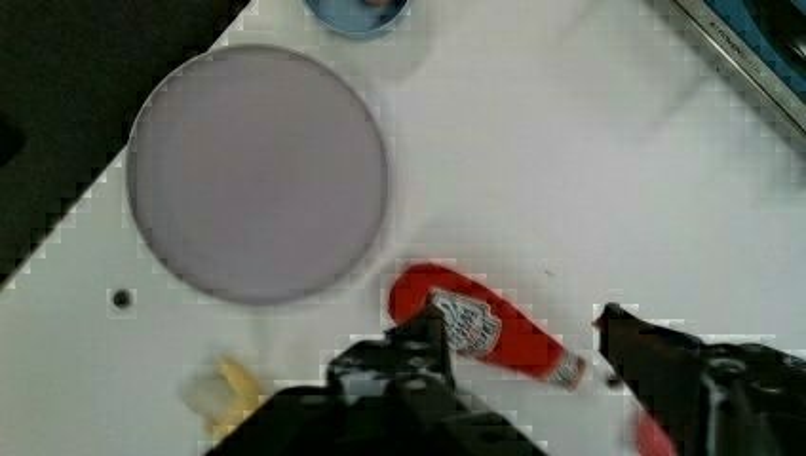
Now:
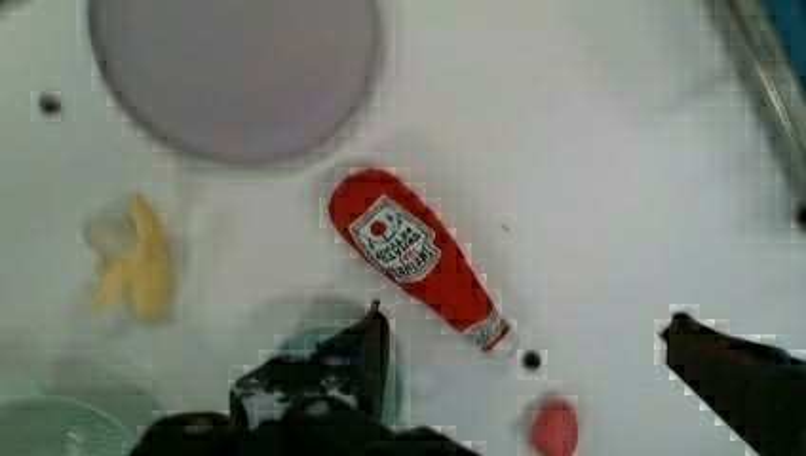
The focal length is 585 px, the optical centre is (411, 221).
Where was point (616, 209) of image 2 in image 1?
[532, 81]
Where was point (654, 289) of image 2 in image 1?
[585, 140]
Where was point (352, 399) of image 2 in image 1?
on the gripper
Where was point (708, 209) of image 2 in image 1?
[610, 55]
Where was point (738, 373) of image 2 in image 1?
on the gripper
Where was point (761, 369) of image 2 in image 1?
on the gripper
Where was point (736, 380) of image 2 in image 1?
on the gripper
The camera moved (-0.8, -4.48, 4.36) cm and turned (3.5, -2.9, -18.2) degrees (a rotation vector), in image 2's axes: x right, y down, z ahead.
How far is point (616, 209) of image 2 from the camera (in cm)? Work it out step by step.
Match in image 1: (532, 81)
Lens distortion: small
With the camera's turn undone = (532, 81) rotated by (-3.5, 2.9, 18.2) degrees = (594, 165)
Shift in y = 165 - 209 = -44 px
Pixels from centre = 165 - 221 = -56 px
Depth = (focal length × move down - pixels from centre × move ahead) / shift = (585 × (-4.48) - (-56) × 4.36) / (-44) = (-2620.8 - (-244.16)) / (-44) = -2376.64 / (-44) = 54.0 cm
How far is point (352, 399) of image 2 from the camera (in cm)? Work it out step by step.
Match in image 1: it moves with the camera, so can't triangulate
Depth ≈ 10.8 cm
